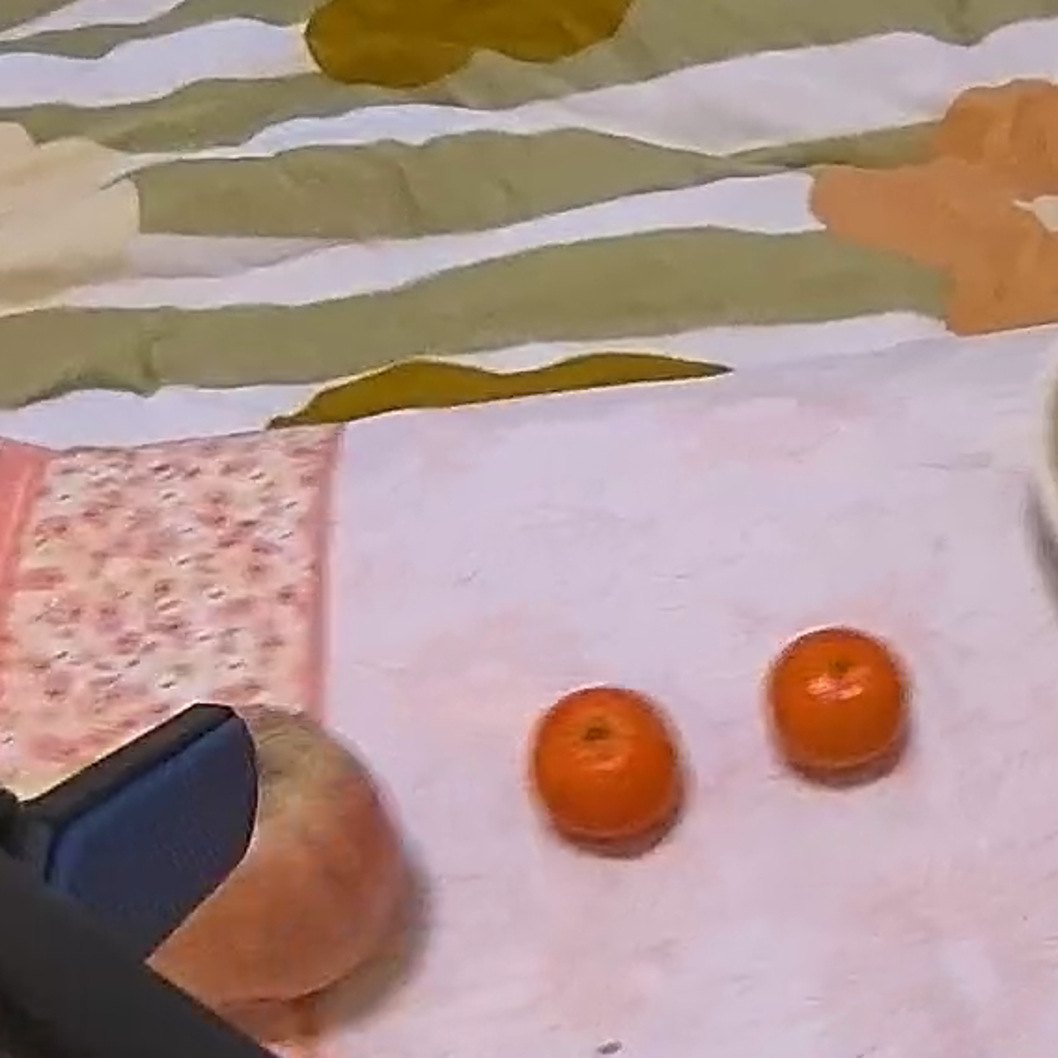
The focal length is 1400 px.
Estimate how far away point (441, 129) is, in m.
0.89
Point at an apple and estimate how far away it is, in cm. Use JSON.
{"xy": [308, 881], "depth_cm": 27.6}
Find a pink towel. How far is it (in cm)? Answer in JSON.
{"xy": [709, 527], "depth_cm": 41.3}
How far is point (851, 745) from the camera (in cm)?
33.6
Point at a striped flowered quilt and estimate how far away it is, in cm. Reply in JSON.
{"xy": [523, 153], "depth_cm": 86.1}
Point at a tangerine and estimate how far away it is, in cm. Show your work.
Location: (607, 764)
Edges: (607, 687), (607, 855)
Size in pixels = 855 - 687 = 168 px
Physical size: about 4.2 cm
Depth = focal length * physical size / size in pixels = 1400 * 4.2 / 168 = 35.0 cm
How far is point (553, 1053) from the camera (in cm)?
29.6
